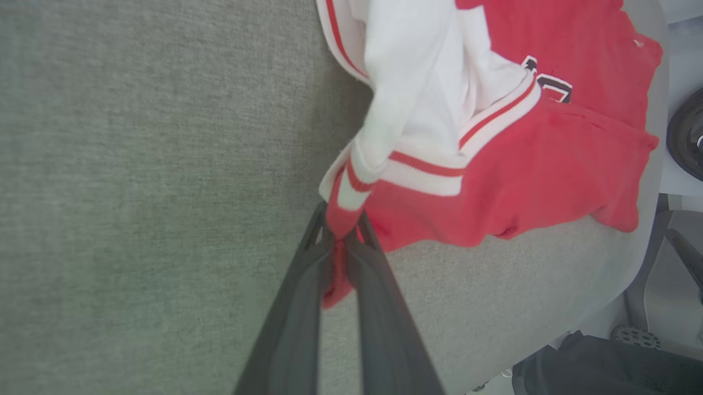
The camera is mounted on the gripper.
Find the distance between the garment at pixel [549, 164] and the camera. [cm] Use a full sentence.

In this image, the depth of the garment at pixel [549, 164] is roughly 18.8 cm.

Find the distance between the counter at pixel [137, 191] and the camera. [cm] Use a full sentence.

In this image, the depth of the counter at pixel [137, 191] is roughly 9.0 cm.

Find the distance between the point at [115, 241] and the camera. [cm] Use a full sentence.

In this image, the depth of the point at [115, 241] is roughly 8.8 cm.

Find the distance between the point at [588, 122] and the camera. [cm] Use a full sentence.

In this image, the depth of the point at [588, 122] is roughly 21.1 cm.

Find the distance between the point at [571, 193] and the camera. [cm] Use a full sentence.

In this image, the depth of the point at [571, 193] is roughly 20.8 cm.

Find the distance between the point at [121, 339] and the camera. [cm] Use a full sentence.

In this image, the depth of the point at [121, 339] is roughly 9.4 cm.

